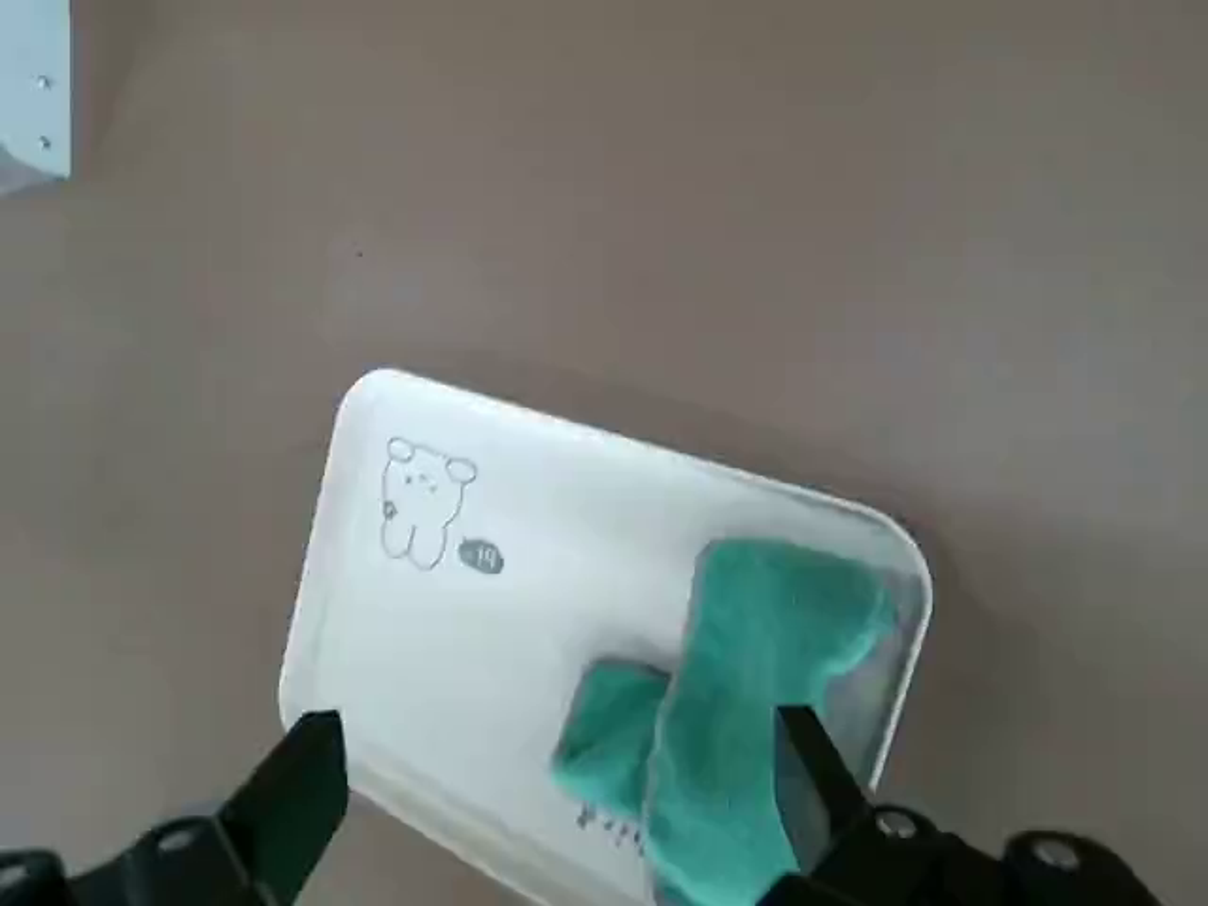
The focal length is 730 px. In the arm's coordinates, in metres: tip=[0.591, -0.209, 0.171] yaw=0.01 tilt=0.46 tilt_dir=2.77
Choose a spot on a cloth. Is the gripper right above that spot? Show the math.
Cloth: at (738, 699)
Spot straight below the gripper: (742, 608)
Gap right in the image ≈ -0.001 m
Gap up in the image ≈ -0.034 m
Image right, in the arm's axes = (cos(yaw), sin(yaw)) = (cos(0.01), sin(0.01)) = (1.000, 0.010)
Image up, in the arm's axes = (-sin(yaw), cos(yaw)) = (-0.010, 1.000)
Move = gap right × image right + gap up × image up = -0.001 × (1.000, 0.010) + (-0.034) × (-0.010, 1.000) = (-0.001, -0.034) m
Target = tip + move = (0.591, -0.209) + (-0.001, -0.034) = (0.590, -0.243) m
Length of the move = √((-0.001)² + (-0.034)²) = 0.034 m
Lined up (within 0.02 m)? 0.034 ≥ 0.02, so no
